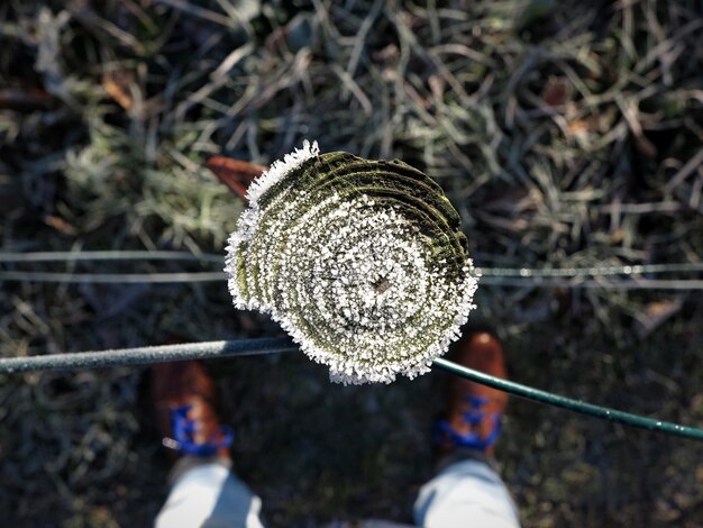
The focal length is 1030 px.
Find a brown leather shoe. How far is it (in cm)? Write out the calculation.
Position in the image: (474, 398)
Edges: (465, 447), (485, 333)
Span in pixels = sqrt((485 - 465)^2 + (447 - 333)^2) = 116 px
Real span ≈ 19.0 cm
Distance = focal length * real span / span in pixels = 1030 * 19.0 / 116 = 168.7 cm
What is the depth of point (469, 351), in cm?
163.2
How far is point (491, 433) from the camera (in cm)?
169.9
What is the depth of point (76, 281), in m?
1.570
